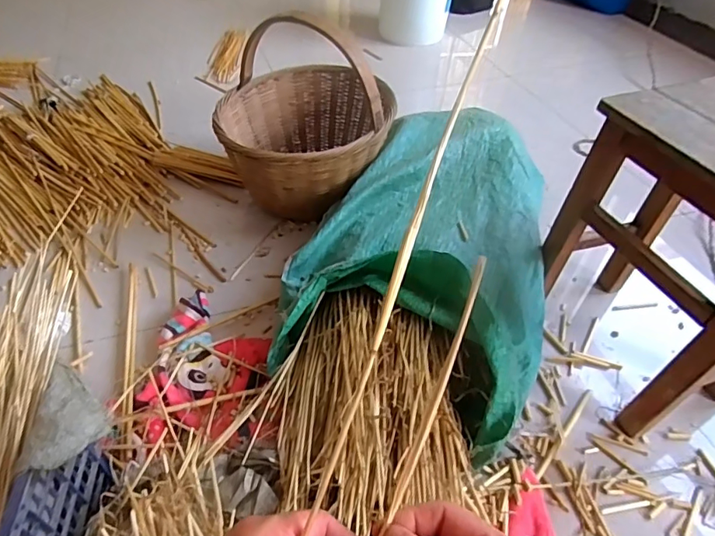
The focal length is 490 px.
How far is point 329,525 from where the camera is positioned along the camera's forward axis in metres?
0.275

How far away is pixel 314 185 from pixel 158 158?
58.8 centimetres

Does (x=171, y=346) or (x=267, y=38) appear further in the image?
(x=267, y=38)

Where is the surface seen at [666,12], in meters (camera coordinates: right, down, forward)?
(1.347, -1.129, 2.368)

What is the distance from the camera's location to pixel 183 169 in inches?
52.66

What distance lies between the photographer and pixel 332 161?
1023 millimetres

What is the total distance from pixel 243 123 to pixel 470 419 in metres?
0.901

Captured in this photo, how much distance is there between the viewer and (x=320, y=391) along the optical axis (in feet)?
2.516

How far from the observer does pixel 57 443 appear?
51.0 cm

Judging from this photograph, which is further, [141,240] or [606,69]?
[606,69]

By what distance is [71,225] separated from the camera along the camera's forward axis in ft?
3.777

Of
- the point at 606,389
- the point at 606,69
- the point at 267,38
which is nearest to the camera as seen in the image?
the point at 606,389

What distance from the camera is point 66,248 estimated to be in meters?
1.099

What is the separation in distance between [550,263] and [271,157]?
1.919 ft

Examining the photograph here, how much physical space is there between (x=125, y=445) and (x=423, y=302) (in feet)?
1.807

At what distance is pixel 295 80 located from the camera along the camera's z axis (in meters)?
1.319

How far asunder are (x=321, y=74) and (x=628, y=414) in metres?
1.036

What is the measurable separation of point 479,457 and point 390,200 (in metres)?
0.543

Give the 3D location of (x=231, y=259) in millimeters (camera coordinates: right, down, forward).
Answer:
(-299, -19, 1118)

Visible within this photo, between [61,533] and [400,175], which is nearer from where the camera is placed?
[61,533]

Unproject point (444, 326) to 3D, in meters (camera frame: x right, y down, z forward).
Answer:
(0.133, 0.093, 0.794)

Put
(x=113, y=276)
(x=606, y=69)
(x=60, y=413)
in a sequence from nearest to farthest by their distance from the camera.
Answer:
(x=60, y=413), (x=113, y=276), (x=606, y=69)

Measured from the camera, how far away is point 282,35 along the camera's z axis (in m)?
1.842
